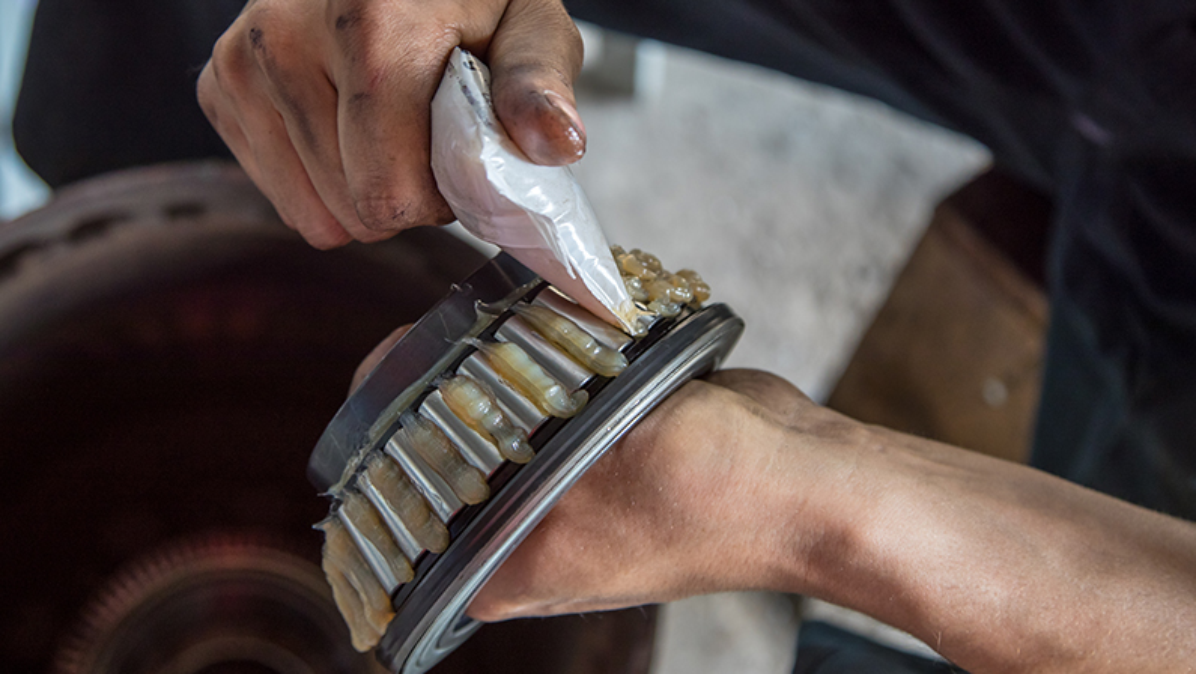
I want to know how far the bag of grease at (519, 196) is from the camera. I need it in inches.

9.8

